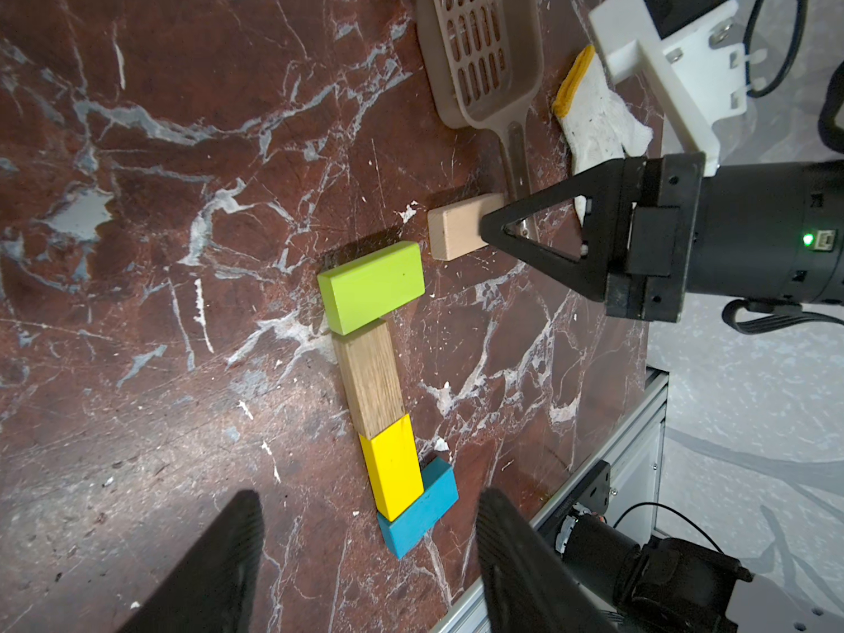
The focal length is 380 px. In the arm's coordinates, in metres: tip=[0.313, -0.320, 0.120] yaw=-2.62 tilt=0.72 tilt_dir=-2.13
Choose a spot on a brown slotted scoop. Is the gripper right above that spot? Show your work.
Brown slotted scoop: pixel (478, 26)
Going straight down, the gripper lands at: (234, 381)
Gap right in the picture ≈ 0.161 m
Gap up in the picture ≈ 0.186 m
Picture right, in the arm's axes = (cos(yaw), sin(yaw)) = (cos(-2.62), sin(-2.62)) = (-0.867, -0.498)
Picture up, in the arm's axes = (-sin(yaw), cos(yaw)) = (0.498, -0.867)
Move = gap right × picture right + gap up × picture up = 0.161 × (-0.867, -0.498) + 0.186 × (0.498, -0.867) = (-0.047, -0.241) m
New position = tip + move = (0.313, -0.320) + (-0.047, -0.241) = (0.266, -0.561) m
Distance to move = √((-0.047)² + (-0.241)²) = 0.246 m
Lined up (within 0.02 m)? 0.246 ≥ 0.02, so no
